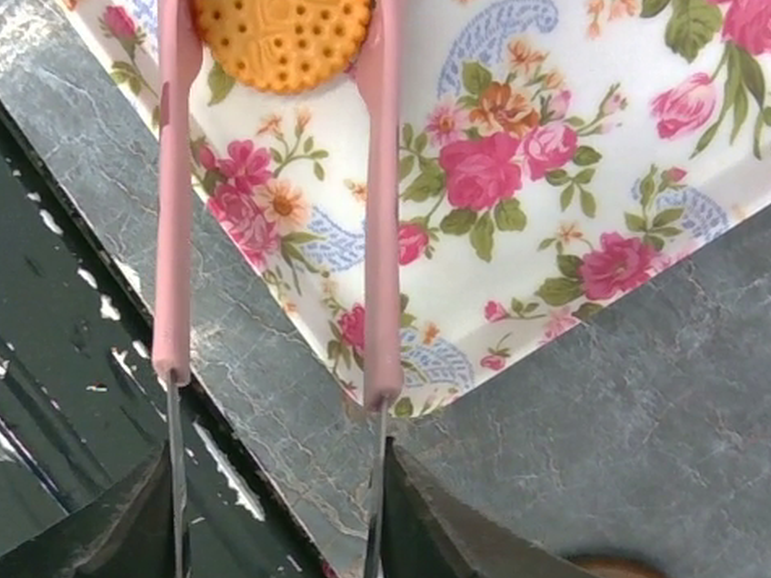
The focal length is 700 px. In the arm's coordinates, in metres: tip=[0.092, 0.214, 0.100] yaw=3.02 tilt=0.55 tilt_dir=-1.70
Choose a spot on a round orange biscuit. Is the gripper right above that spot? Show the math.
Round orange biscuit: at (283, 36)
Spot straight below the gripper: (281, 339)
Offset right in the image ~ 0.001 m
Offset up in the image ~ 0.089 m
Image right, in the arm's axes = (cos(yaw), sin(yaw)) = (cos(3.02), sin(3.02)) = (-0.993, 0.121)
Image up, in the arm's axes = (-sin(yaw), cos(yaw)) = (-0.121, -0.993)
Move = offset right * image right + offset up * image up = 0.001 * (-0.993, 0.121) + 0.089 * (-0.121, -0.993) = (-0.012, -0.088) m
New position = tip + move = (0.092, 0.214) + (-0.012, -0.088) = (0.080, 0.126) m
Distance to move = sqrt((-0.012)**2 + (-0.088)**2) = 0.089 m
Lined up (within 0.02 m)? 0.089 >= 0.02, so no
